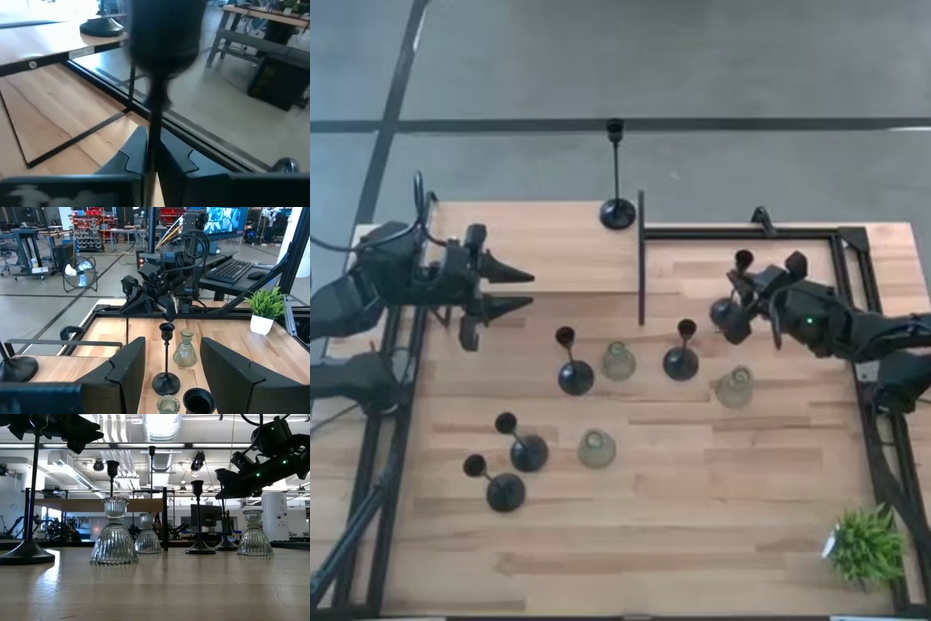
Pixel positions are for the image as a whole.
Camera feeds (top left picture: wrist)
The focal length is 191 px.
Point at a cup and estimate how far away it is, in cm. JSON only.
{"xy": [166, 35], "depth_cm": 6.6}
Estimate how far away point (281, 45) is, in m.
2.175
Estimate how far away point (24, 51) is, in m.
0.204
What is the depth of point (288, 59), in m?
1.940
